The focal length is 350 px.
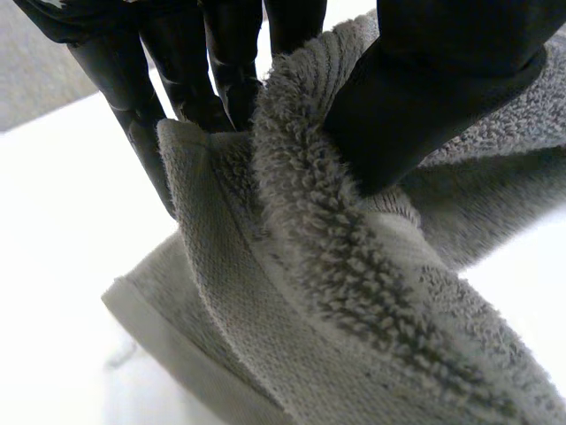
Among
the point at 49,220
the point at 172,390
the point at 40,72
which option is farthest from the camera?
the point at 40,72

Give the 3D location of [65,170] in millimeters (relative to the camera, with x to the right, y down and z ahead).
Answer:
(-247, -51, 389)

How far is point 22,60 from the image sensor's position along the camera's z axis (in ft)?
1.804

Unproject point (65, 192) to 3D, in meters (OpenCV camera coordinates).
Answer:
(-0.220, -0.023, 0.346)

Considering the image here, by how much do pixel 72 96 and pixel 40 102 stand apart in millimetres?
50

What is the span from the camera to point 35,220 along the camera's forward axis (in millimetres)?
320

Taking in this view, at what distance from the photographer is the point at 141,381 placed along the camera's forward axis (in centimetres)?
17.2

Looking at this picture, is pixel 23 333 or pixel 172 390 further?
pixel 23 333

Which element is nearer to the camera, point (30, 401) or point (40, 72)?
point (30, 401)

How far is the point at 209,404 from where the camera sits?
158mm

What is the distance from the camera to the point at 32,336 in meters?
0.210

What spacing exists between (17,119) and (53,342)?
55.2 cm

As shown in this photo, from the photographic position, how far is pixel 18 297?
0.794ft

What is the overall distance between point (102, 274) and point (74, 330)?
0.139 feet

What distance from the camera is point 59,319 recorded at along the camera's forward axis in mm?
215

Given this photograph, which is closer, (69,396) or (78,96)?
(69,396)

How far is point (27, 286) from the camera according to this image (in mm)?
248

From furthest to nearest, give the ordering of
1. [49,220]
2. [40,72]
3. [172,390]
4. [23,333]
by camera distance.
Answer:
1. [40,72]
2. [49,220]
3. [23,333]
4. [172,390]

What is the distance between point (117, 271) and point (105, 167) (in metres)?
0.175

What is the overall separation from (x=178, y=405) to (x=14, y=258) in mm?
215

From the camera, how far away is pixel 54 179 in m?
0.378

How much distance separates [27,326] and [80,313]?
37 mm

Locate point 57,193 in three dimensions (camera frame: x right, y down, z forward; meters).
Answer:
(-0.229, -0.022, 0.350)
